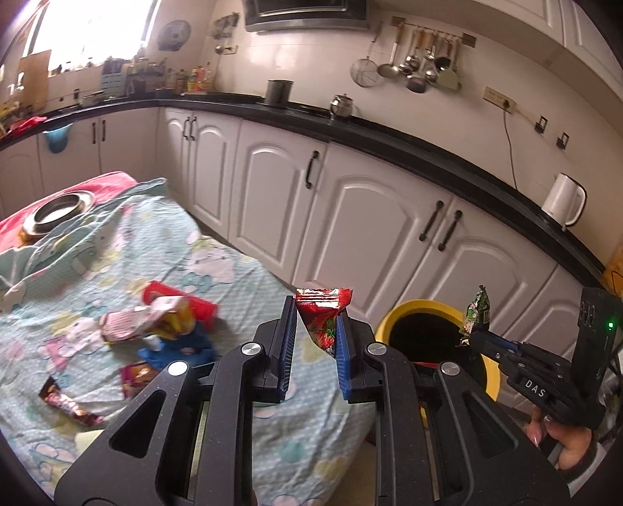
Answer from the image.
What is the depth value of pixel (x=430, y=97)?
88.2cm.
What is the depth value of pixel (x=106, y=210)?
33.7cm.
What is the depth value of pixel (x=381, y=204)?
67.5cm.
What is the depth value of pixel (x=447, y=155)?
94.9cm.
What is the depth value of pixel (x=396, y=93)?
96.5cm.
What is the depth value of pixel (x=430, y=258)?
64.5cm.
